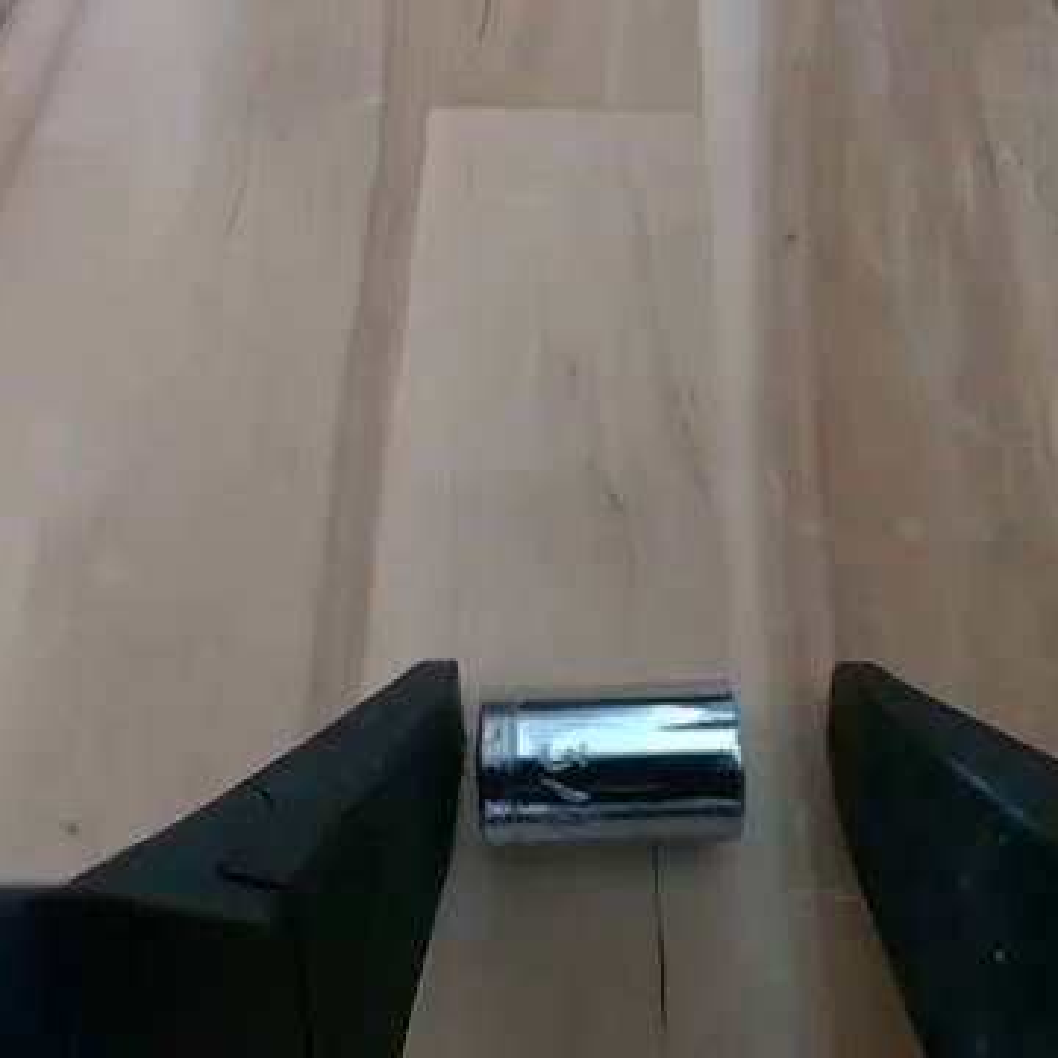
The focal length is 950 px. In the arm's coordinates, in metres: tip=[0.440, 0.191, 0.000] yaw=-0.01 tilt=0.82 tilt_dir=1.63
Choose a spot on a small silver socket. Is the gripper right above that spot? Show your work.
Small silver socket: pixel (612, 768)
Where the gripper would land: (646, 695)
Error right in the picture ~ -0.004 m
Error up in the picture ~ -0.011 m
Picture right, in the arm's axes = (cos(yaw), sin(yaw)) = (cos(-0.01), sin(-0.01)) = (1.000, -0.010)
Picture up, in the arm's axes = (-sin(yaw), cos(yaw)) = (0.010, 1.000)
Move = error right * picture right + error up * picture up = -0.004 * (1.000, -0.010) + (-0.011) * (0.010, 1.000) = (-0.004, -0.011) m
New position = tip + move = (0.440, 0.191) + (-0.004, -0.011) = (0.436, 0.180) m
Distance to move = sqrt((-0.004)**2 + (-0.011)**2) = 0.012 m
Lined up (within 0.02 m)? 0.012 < 0.02, so yes
